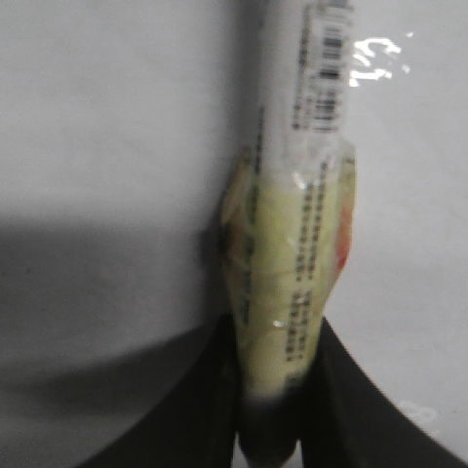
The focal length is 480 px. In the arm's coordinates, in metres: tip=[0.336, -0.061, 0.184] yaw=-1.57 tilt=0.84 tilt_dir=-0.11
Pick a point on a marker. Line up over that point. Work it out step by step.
Marker: pixel (297, 224)
Going straight down, the gripper lands at: (272, 351)
Offset right in the picture: about -0.004 m
Offset up in the picture: about 0.011 m
Picture right, in the arm's axes = (cos(yaw), sin(yaw)) = (cos(-1.57), sin(-1.57)) = (0.001, -1.000)
Picture up, in the arm's axes = (-sin(yaw), cos(yaw)) = (1.000, 0.001)
Move = offset right * picture right + offset up * picture up = -0.004 * (0.001, -1.000) + 0.011 * (1.000, 0.001) = (0.011, 0.004) m
New position = tip + move = (0.336, -0.061) + (0.011, 0.004) = (0.347, -0.057) m
Distance to move = sqrt(0.011^2 + 0.004^2) = 0.012 m
Lined up to begin with (within 0.02 m)? 0.012 < 0.02, so yes
